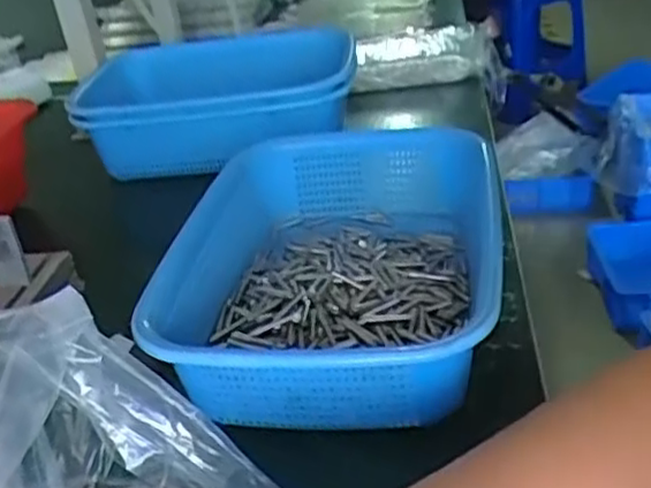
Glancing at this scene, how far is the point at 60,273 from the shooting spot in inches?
23.76

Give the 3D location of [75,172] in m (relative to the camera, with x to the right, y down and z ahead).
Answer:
(-0.361, -0.104, 1.088)

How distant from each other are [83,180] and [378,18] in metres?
0.687

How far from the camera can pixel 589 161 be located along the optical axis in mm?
2217

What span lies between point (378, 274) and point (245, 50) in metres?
0.725

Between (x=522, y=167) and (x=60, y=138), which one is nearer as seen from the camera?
(x=60, y=138)

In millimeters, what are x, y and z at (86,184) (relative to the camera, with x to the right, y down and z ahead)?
(-347, -86, 1094)

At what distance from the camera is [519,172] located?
7.866ft

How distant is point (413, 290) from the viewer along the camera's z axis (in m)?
0.509

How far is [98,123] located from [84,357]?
47.2 centimetres

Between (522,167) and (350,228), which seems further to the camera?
(522,167)

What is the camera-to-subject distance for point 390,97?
99.0 cm

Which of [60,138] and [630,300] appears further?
[630,300]

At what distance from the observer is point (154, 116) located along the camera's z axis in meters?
0.743

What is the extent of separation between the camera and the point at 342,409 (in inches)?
16.18

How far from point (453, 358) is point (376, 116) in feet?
2.217

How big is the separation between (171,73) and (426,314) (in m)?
0.877

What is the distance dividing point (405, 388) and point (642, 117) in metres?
1.849

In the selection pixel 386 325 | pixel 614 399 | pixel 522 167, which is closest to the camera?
pixel 614 399

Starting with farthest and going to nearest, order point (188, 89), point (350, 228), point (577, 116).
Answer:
1. point (577, 116)
2. point (188, 89)
3. point (350, 228)

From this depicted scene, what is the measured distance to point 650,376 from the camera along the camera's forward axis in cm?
34.0

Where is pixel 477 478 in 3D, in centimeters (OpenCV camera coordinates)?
(6.0, 9.3, 29.4)

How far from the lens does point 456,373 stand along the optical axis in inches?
15.02
